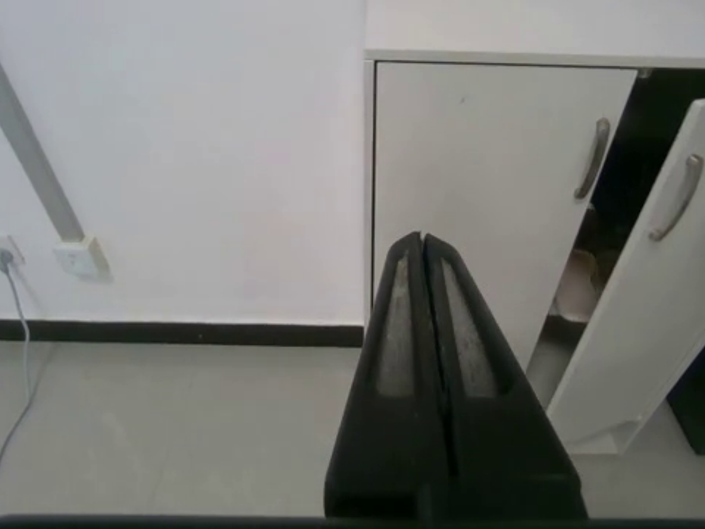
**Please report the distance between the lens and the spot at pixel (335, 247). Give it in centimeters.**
Roughly 105.6 centimeters.

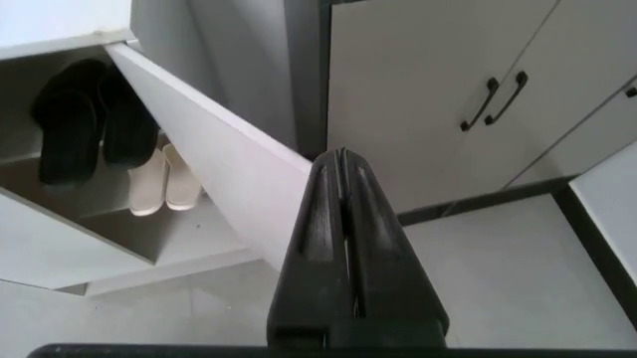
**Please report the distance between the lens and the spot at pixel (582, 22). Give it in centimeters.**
Roughly 45.3 centimeters.

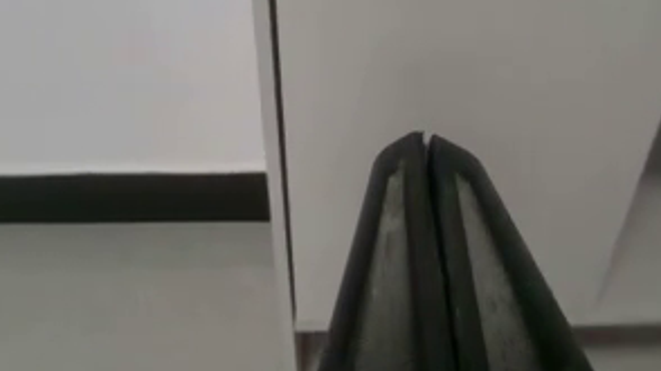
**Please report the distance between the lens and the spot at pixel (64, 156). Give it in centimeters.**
Roughly 92.0 centimeters.

